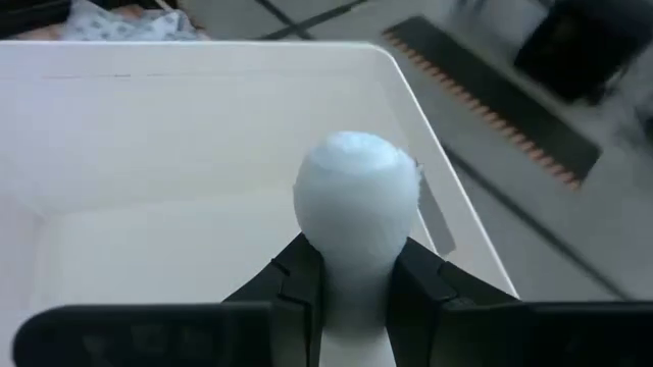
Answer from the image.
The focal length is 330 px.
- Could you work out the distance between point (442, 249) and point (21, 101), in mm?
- 355 mm
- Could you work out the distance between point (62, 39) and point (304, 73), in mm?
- 395 mm
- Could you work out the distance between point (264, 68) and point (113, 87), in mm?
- 123 mm
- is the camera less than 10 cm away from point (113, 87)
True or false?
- false
